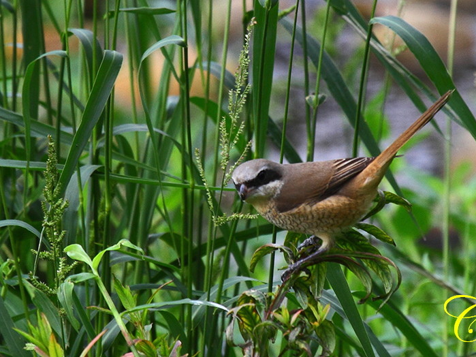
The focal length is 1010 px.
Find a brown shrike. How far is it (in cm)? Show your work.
Position in the image: (320, 187)
Opposite edges: (257, 209), (451, 92)
Size in pixels = sqrt((451 - 257)**2 + (209 - 92)**2) = 227 px
Actual size ~ 15.5 cm
Depth = focal length * actual size / size in pixels = 1010 * 15.5 / 227 = 69.0 cm
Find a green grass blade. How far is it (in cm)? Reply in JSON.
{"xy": [455, 99], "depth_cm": 70.9}
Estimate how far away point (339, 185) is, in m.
0.704
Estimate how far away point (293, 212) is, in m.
0.685
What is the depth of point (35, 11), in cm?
83.8
